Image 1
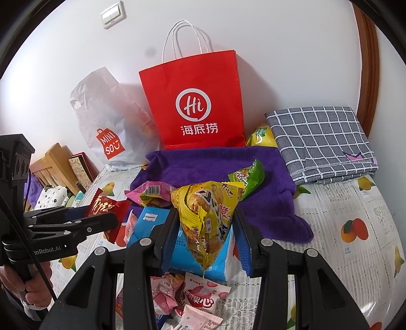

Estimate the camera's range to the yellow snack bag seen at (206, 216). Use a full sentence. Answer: Looking through the camera, the yellow snack bag seen at (206, 216) is about 4in away.
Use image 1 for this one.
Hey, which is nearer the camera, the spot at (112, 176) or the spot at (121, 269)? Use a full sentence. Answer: Of the spot at (112, 176) and the spot at (121, 269), the lower depth value goes to the spot at (121, 269).
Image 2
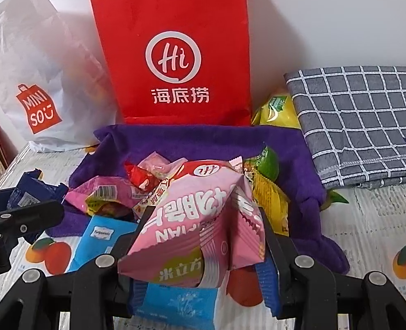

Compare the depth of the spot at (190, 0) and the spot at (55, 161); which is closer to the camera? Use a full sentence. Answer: Comparing the spot at (190, 0) with the spot at (55, 161), the nearer to the camera is the spot at (190, 0).
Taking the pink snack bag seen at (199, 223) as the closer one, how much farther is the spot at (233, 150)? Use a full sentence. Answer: Relative to the pink snack bag seen at (199, 223), the spot at (233, 150) is further back by 13in.
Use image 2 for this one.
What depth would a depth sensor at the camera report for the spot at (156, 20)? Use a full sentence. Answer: In camera coordinates, the spot at (156, 20) has a depth of 12in.
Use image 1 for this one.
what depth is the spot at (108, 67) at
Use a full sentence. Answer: In camera coordinates, the spot at (108, 67) has a depth of 14in.
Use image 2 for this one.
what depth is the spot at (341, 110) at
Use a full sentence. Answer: The distance from the camera to the spot at (341, 110) is 15in.
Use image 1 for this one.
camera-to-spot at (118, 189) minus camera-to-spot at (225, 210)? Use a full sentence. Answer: Depth-wise, the spot at (118, 189) exceeds the spot at (225, 210) by 11in.
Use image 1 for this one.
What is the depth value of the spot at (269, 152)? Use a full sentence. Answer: The camera is separated from the spot at (269, 152) by 14in.
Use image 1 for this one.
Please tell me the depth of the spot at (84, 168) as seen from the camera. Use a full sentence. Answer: Along the camera's viewing axis, the spot at (84, 168) is 26in out.
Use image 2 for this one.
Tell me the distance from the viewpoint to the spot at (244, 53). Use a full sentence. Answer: The distance from the camera to the spot at (244, 53) comes out to 13in.
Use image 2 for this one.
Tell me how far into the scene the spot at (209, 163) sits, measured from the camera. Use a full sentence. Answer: Seen from the camera, the spot at (209, 163) lies at a depth of 5in.
